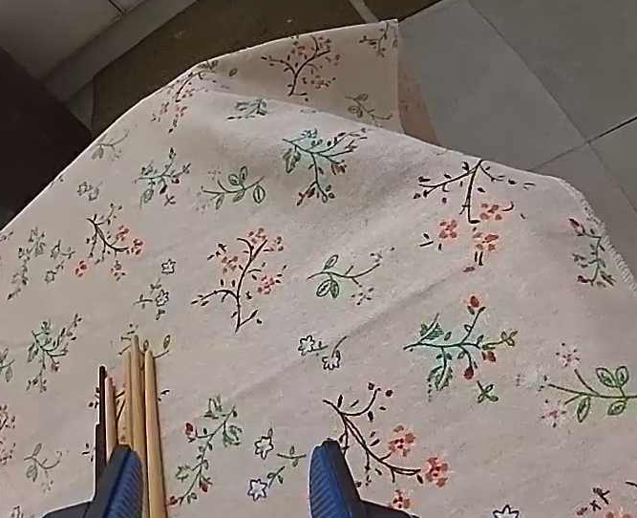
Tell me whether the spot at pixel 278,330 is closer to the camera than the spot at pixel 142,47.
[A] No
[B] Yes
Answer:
B
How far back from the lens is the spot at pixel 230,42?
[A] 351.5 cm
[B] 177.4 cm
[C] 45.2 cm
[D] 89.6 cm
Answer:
D
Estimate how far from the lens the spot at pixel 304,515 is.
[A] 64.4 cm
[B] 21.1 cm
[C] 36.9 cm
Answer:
B
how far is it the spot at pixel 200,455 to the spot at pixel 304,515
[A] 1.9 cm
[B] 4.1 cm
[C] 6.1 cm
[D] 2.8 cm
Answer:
C
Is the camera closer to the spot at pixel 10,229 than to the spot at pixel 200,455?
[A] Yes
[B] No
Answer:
B
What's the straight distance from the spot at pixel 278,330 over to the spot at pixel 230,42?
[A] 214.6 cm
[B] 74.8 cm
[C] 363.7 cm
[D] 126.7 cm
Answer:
B
